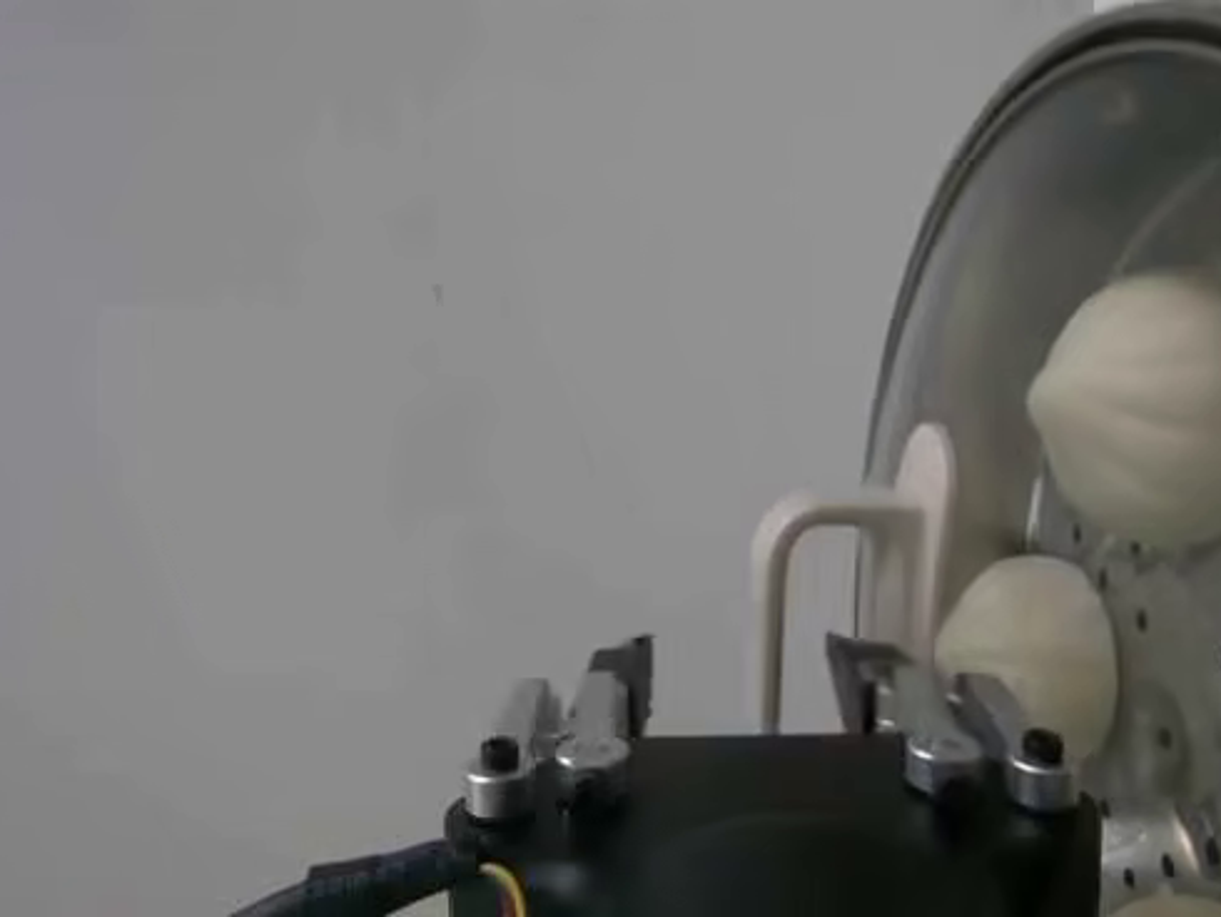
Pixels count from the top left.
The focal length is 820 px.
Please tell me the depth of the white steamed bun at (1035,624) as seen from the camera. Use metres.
approximately 0.288 m
